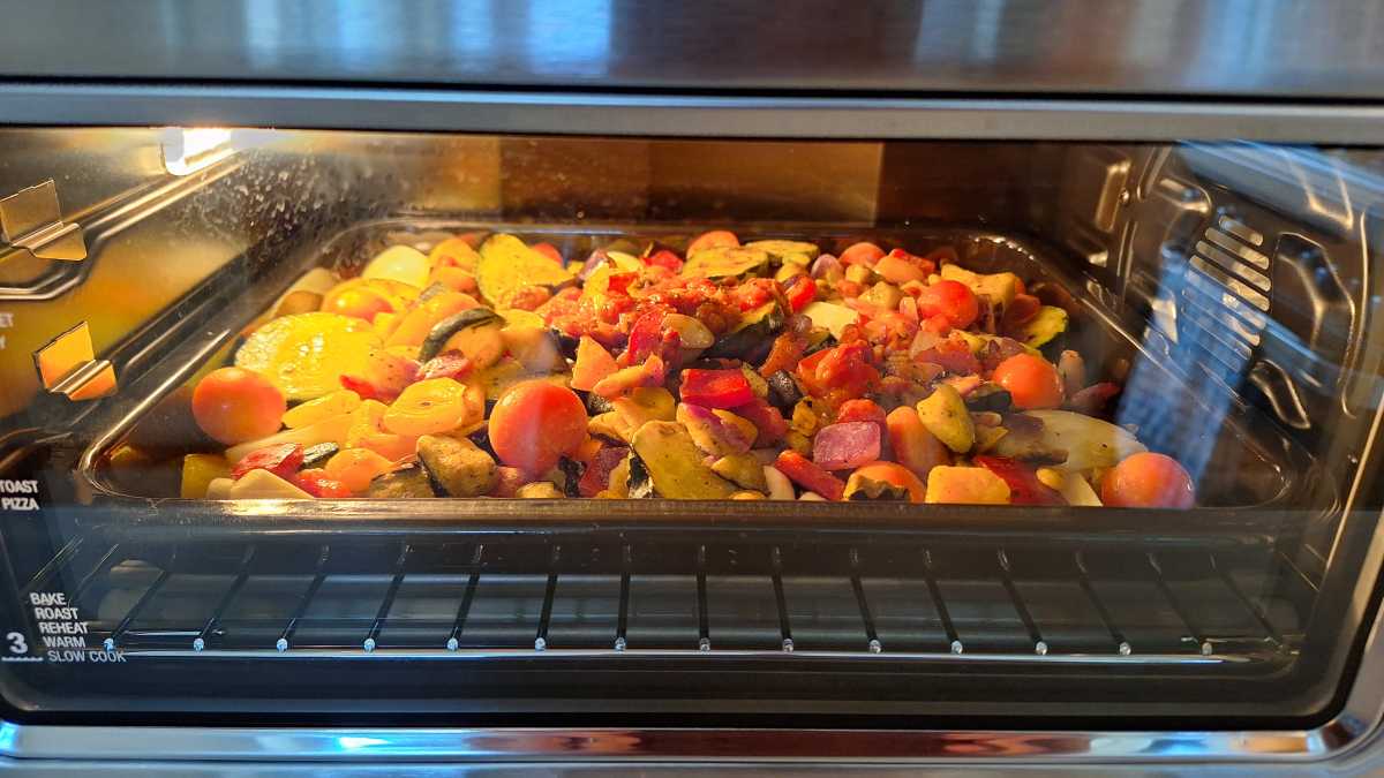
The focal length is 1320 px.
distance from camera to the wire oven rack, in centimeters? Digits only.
41.4
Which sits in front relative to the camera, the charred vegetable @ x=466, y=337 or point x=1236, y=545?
point x=1236, y=545
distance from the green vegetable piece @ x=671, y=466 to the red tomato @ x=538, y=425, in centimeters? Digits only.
4.7
